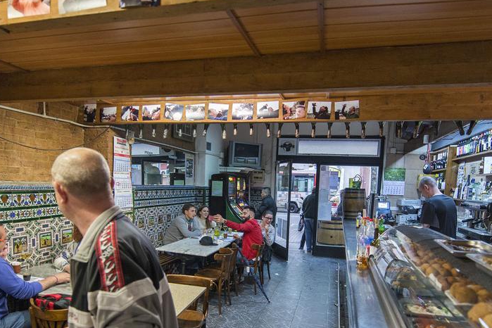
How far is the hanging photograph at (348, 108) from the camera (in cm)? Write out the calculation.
Edges: (334, 109), (359, 109)
True size ≈ 31.1 cm
Size in pixels = 359 − 334 = 25 px
Focal length ≈ 320 px
Depth = focal length × true size / size in pixels = 320 × 31.1 / 25 = 398.1 cm
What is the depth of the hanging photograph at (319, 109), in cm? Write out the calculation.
Edges: (307, 110), (331, 110)
True size ≈ 30.2 cm
Size in pixels = 331 − 307 = 24 px
Depth = focal length × true size / size in pixels = 320 × 30.2 / 24 = 402.7 cm
